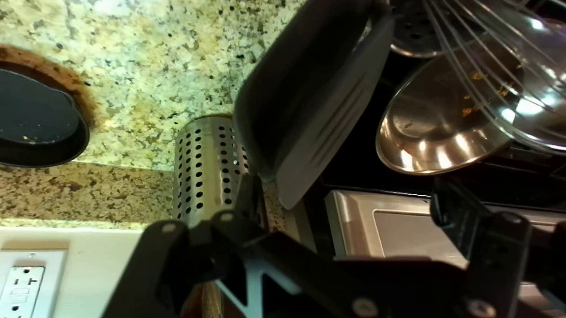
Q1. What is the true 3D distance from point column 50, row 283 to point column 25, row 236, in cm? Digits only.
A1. 7.4

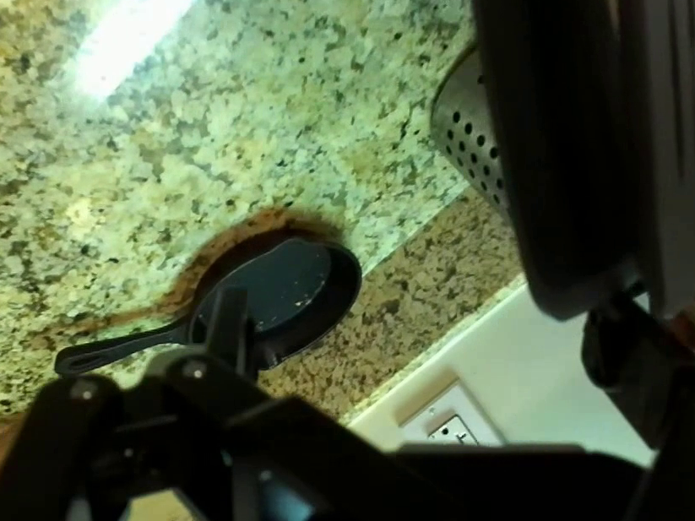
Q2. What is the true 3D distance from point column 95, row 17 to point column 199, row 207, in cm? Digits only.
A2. 15.6

